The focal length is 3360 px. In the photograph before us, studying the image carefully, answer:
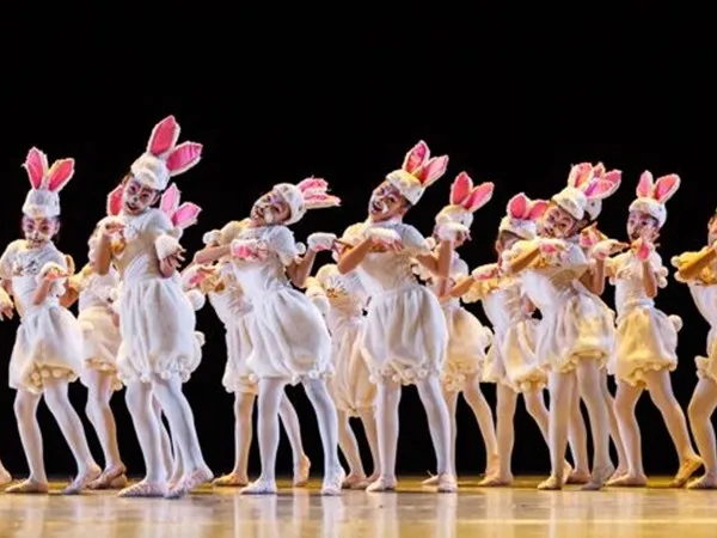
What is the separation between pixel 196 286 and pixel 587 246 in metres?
1.92

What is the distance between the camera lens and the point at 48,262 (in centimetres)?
1524

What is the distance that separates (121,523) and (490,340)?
22.7 ft

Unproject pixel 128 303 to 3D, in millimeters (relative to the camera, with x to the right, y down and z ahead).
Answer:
(-957, 142, 13962)

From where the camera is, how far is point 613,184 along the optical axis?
16.2 metres

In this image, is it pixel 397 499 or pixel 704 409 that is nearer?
pixel 397 499

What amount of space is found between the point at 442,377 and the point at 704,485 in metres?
1.69

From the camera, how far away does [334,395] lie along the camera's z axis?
17.1 m

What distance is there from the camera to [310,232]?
21.7 metres

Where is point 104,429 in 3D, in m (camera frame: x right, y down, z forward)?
(-1.22, 0.77, 16.18)

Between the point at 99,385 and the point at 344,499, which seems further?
the point at 99,385

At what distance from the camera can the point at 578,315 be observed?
15.7 metres

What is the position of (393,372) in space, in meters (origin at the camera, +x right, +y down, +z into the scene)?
(0.16, 0.46, 14.99)

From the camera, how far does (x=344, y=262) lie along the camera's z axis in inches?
574

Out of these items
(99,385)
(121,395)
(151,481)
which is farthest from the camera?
(121,395)

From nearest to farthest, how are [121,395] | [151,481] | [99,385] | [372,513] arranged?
[372,513], [151,481], [99,385], [121,395]

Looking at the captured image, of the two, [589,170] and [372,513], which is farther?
[589,170]

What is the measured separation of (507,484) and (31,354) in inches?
107

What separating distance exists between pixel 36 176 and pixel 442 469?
2.29 metres

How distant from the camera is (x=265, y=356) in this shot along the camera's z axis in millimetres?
14396

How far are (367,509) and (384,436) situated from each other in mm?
2918

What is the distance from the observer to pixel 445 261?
1492 centimetres

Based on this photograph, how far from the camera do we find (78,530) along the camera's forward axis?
9994mm
